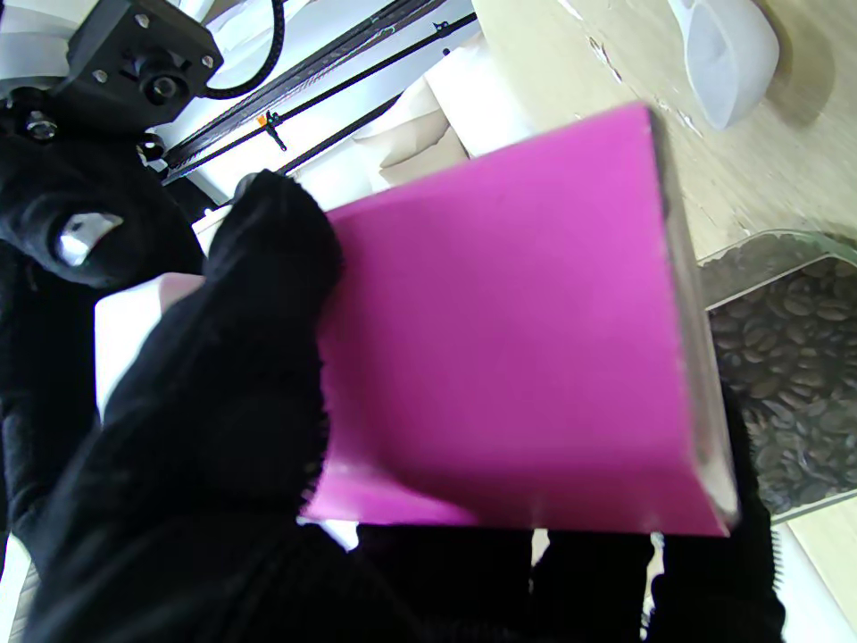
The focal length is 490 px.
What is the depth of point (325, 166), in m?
1.023
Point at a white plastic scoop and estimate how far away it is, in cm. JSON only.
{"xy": [728, 55], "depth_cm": 18.2}
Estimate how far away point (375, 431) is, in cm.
9.1
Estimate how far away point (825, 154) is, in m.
0.188
